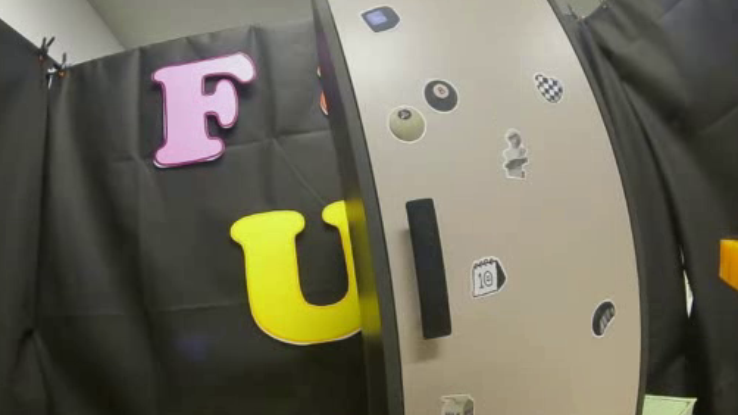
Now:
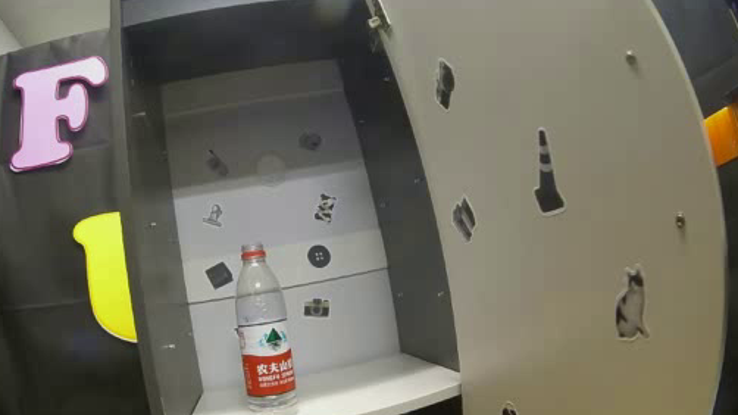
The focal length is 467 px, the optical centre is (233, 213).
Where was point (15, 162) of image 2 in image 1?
[159, 158]
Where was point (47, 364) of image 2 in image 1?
[194, 367]
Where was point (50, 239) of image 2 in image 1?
[202, 237]
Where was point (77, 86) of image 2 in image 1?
[224, 82]
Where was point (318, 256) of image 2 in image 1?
hidden
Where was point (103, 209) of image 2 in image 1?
[264, 208]
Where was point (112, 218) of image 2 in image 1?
[280, 217]
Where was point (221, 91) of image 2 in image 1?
hidden
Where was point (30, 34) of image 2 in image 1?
[137, 36]
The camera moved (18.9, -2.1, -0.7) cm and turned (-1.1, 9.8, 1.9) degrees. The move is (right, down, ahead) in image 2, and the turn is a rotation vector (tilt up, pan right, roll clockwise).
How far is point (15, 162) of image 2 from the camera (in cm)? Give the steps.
In image 1: (159, 158)
Lens distortion: too large to triangulate
Depth by eye ≈ 118.0 cm
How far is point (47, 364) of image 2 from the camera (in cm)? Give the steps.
In image 1: (194, 367)
Lens distortion: too large to triangulate
Depth by eye ≈ 96.6 cm
